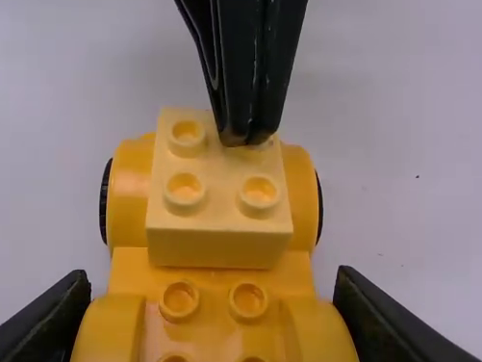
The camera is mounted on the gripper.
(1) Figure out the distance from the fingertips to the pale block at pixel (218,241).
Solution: 1.7 centimetres
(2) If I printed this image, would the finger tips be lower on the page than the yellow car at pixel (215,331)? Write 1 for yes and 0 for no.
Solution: 0
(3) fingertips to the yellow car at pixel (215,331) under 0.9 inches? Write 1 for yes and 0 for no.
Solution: 1
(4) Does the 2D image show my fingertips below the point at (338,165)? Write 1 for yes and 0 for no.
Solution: 1
